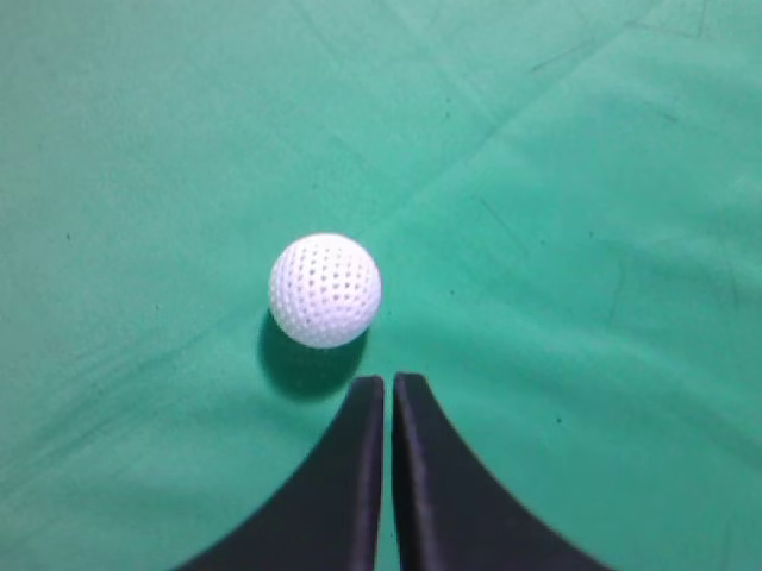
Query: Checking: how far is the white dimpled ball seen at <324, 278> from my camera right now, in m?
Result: 0.192 meters
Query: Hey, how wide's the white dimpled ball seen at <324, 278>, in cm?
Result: 3.8 centimeters
